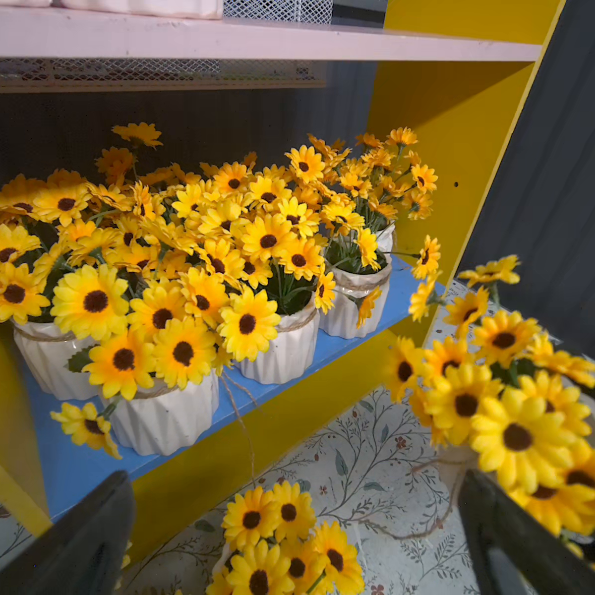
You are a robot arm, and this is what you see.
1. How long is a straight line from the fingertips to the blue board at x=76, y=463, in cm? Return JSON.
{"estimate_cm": 24.4}
